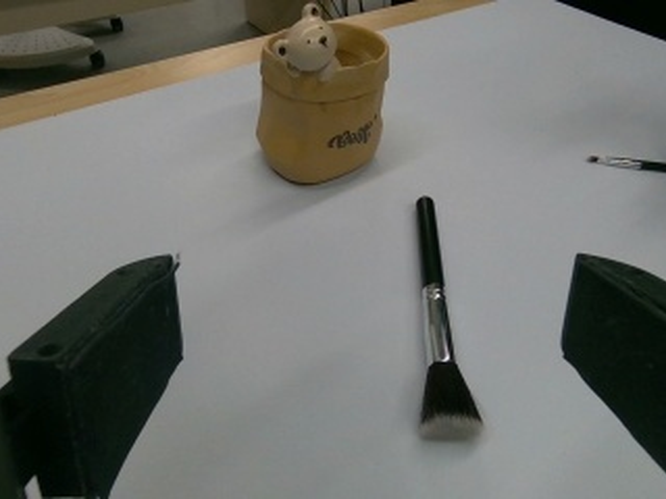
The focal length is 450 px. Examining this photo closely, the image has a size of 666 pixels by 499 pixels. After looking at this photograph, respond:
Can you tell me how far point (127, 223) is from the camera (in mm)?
269

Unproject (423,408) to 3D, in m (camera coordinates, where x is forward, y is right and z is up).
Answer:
(0.188, 0.037, -0.066)

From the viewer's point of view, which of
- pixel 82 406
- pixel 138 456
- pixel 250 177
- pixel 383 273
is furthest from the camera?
pixel 250 177

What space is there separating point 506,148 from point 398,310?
0.597ft

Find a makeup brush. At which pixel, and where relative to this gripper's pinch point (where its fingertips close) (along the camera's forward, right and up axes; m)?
[436,321], offset (0.106, 0.042, -0.027)

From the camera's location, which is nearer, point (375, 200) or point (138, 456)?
point (138, 456)

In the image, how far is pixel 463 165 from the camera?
1.067ft

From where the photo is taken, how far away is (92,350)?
6.6 cm

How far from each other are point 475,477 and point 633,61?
47.4cm

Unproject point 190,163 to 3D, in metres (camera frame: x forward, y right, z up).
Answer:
(0.312, -0.099, 0.060)

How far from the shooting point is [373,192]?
0.983 ft

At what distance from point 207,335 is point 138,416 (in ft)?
0.461

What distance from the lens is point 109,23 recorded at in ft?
6.261

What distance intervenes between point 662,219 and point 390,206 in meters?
0.177

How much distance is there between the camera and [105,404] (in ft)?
0.227

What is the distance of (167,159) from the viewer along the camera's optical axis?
31.5cm

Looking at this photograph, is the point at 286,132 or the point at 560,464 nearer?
the point at 560,464

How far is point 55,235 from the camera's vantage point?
0.259 m
